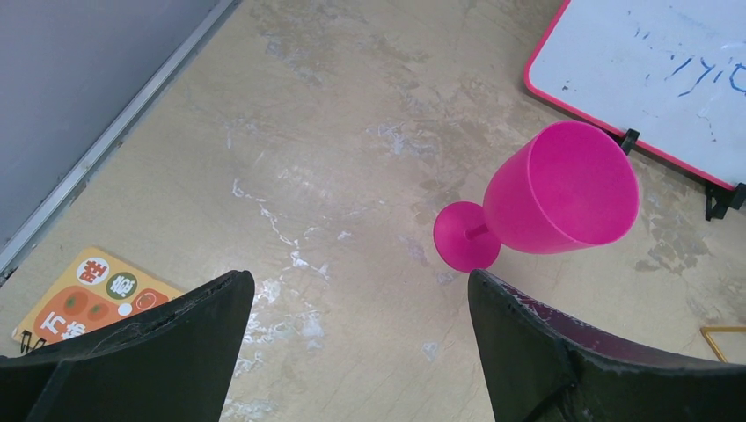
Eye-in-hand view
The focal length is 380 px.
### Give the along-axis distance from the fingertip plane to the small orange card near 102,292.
That'd be 7.3 centimeters.

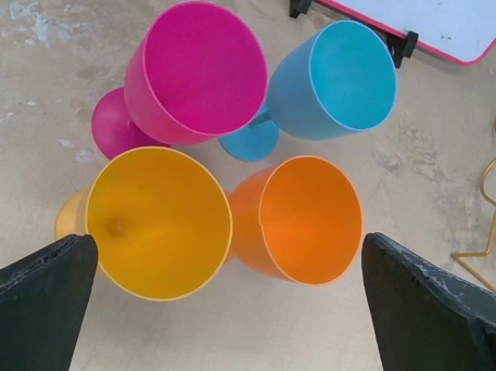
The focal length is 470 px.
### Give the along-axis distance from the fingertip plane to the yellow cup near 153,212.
That'd be 11.8 centimeters.

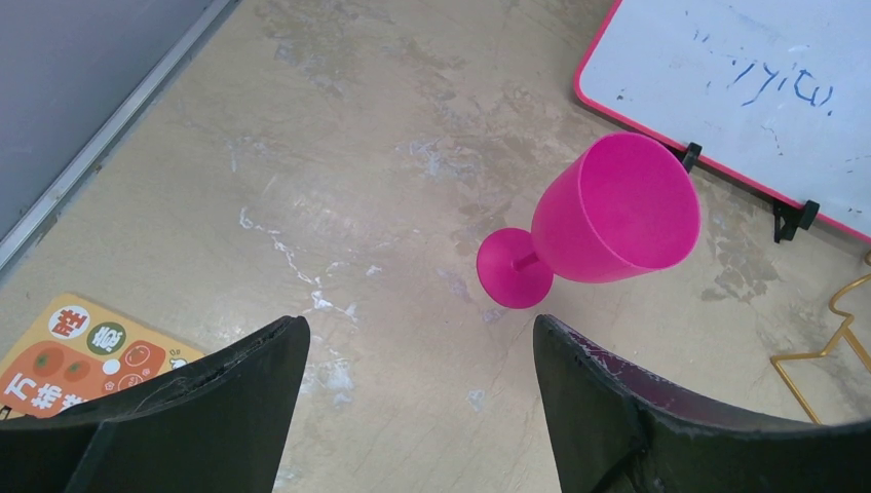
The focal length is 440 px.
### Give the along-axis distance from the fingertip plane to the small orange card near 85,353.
That'd be 6.2 centimeters.

